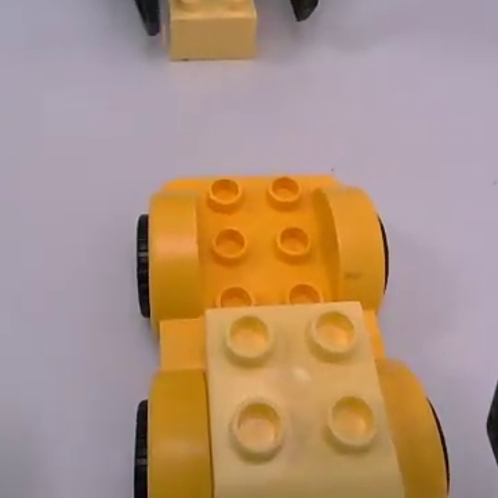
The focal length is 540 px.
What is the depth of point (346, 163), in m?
0.18
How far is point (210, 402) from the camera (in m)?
0.10
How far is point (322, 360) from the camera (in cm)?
10.1
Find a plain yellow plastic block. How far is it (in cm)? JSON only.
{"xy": [213, 14], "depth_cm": 19.6}
